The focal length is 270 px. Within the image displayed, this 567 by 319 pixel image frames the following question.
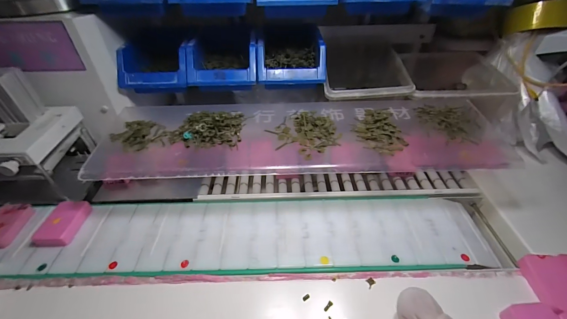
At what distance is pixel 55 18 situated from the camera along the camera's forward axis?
0.406m

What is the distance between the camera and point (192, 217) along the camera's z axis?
0.417 meters

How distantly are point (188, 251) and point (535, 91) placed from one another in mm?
656

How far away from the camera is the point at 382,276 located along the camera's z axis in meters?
0.355

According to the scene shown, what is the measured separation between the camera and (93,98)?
486mm

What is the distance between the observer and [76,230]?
0.394 m

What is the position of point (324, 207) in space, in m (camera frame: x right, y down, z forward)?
(0.066, 0.077, 0.430)

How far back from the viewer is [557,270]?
339mm

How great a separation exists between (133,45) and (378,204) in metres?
0.536

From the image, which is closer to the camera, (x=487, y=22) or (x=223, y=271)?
(x=223, y=271)

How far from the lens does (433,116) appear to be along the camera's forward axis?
0.432 meters

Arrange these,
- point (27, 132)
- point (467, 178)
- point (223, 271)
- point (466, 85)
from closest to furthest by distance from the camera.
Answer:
point (223, 271) → point (27, 132) → point (467, 178) → point (466, 85)

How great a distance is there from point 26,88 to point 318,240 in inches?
20.47

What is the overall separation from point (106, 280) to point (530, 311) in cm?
51.3

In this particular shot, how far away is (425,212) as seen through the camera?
1.369 ft

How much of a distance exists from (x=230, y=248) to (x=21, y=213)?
0.335 metres

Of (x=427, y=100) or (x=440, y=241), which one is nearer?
(x=440, y=241)

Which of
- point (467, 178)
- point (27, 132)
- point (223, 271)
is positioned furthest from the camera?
point (467, 178)

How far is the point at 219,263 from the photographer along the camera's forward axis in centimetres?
36.2

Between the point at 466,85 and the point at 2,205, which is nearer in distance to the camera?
the point at 2,205

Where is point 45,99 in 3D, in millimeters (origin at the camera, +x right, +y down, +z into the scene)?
(-410, -103, 461)

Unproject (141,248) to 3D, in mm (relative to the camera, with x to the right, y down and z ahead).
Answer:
(-201, 126, 378)

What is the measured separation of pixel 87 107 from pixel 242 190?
0.324 m
